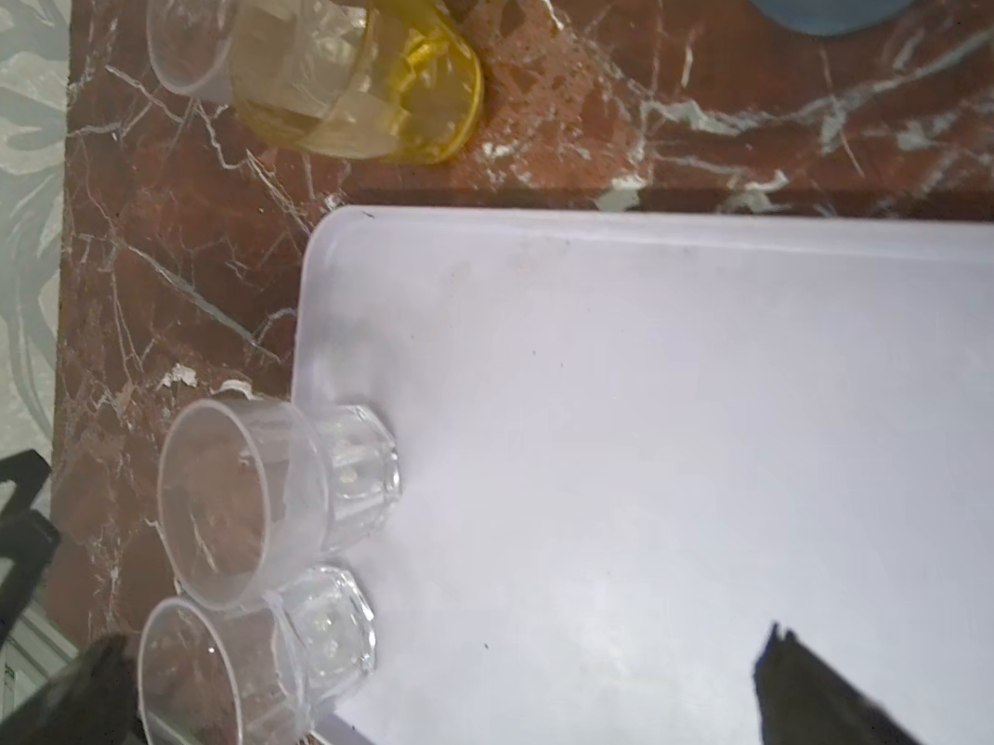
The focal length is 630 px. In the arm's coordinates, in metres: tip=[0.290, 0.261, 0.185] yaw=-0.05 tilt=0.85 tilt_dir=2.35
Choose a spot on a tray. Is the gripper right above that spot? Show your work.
Tray: at (990, 453)
Where the gripper would land: (733, 482)
Error right in the picture ≈ 0.071 m
Error up in the picture ≈ 0.017 m
Picture right, in the arm's axes = (cos(yaw), sin(yaw)) = (cos(-0.05), sin(-0.05)) = (0.999, -0.050)
Picture up, in the arm's axes = (-sin(yaw), cos(yaw)) = (0.050, 0.999)
Move = error right · picture right + error up · picture up = 0.071 · (0.999, -0.050) + 0.017 · (0.050, 0.999) = (0.072, 0.013) m
Target = tip + move = (0.290, 0.261) + (0.072, 0.013) = (0.362, 0.274) m
Length of the move = √(0.072² + 0.013²) = 0.073 m
Lined up (within 0.02 m)? 0.073 ≥ 0.02, so no
